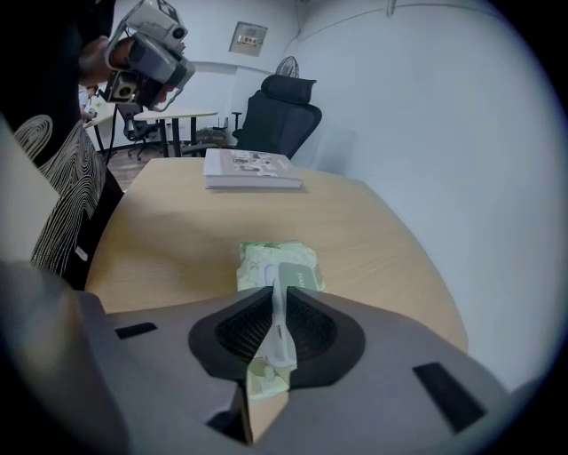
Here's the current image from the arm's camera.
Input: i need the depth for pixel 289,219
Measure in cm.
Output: Somewhere near 30.1 centimeters.
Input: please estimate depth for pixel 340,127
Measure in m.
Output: It's roughly 0.841 meters from the lens.
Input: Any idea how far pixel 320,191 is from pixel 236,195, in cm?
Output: That's roughly 28.0 centimeters.
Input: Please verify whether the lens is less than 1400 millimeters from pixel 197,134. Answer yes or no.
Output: no
